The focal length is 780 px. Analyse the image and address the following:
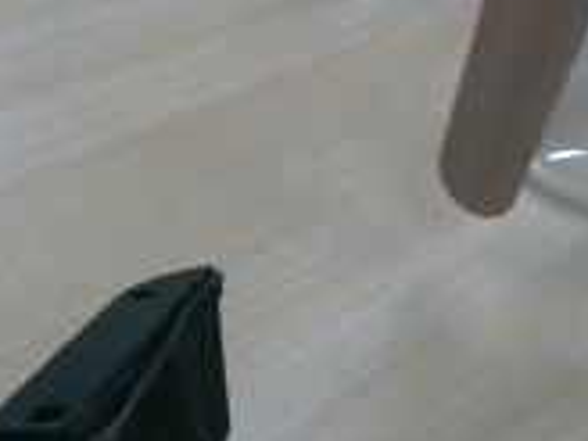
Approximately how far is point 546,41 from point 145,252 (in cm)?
9.1

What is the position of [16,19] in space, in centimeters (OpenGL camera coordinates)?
(-6.7, 4.9, -21.0)

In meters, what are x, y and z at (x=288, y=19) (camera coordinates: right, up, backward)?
(0.000, 0.054, -0.215)

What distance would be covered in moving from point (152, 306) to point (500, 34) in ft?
0.223

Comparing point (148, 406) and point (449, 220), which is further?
point (449, 220)

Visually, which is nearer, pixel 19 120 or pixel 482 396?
pixel 482 396

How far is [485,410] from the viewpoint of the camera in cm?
14.4

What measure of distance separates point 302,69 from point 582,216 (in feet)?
0.261

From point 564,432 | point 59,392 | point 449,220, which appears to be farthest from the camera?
point 449,220

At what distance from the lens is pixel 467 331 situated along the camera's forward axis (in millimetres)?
155

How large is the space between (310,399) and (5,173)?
0.271ft

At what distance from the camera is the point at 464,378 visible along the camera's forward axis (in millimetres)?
148

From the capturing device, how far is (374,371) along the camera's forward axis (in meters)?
0.149

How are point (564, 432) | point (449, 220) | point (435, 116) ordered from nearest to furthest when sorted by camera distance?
point (564, 432) → point (449, 220) → point (435, 116)

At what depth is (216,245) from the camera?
167 millimetres

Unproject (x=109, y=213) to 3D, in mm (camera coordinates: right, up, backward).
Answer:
(-37, 1, -172)

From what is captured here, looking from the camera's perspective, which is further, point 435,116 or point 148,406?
point 435,116

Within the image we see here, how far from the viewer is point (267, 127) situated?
18.9 cm

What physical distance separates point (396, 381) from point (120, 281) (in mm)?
58

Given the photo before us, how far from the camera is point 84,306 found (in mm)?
158

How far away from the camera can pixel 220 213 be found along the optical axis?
173 mm

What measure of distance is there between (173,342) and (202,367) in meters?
0.010

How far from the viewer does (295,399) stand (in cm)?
14.6
